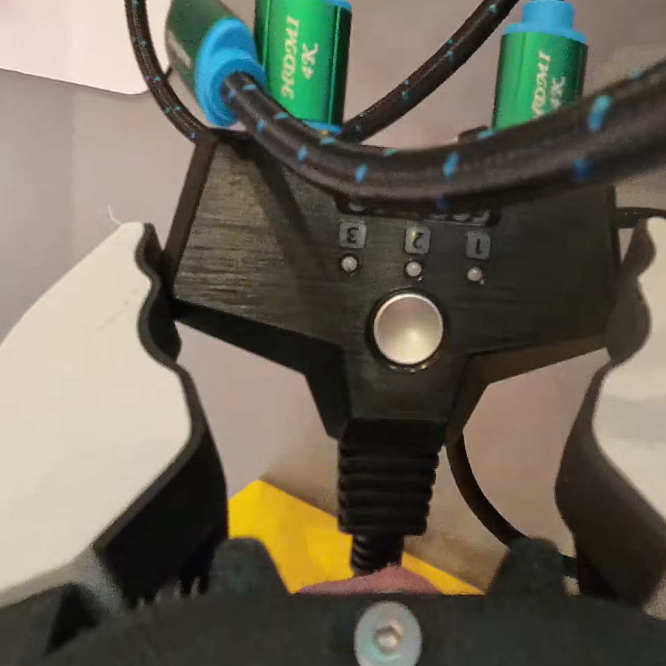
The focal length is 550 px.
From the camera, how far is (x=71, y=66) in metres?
0.29

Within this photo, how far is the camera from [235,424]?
0.32 metres

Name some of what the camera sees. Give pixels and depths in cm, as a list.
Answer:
- black HDMI switch (304,280): 11.0 cm

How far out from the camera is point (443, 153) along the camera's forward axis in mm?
62

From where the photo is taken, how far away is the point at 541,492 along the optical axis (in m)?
0.25

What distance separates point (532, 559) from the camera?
60mm

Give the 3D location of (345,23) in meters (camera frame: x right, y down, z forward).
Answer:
(0.003, -0.063, 0.104)

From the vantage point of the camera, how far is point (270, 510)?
0.30 meters

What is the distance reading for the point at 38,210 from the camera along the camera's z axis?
13.39 inches

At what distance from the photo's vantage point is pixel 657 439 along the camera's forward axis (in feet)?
0.23

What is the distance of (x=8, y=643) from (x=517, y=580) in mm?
49

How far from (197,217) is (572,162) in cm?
7.8

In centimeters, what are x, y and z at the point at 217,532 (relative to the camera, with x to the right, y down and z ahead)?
(-1.6, 2.9, 9.2)
